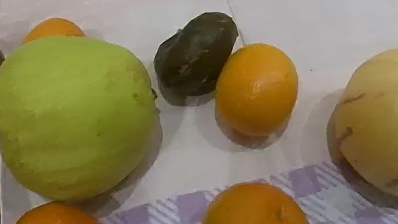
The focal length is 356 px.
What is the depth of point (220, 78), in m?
0.15
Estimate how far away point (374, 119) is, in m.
0.12
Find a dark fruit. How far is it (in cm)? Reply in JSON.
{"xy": [195, 64], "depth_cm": 14.5}
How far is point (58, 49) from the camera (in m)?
0.11
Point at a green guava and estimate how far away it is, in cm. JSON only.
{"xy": [70, 116], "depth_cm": 10.5}
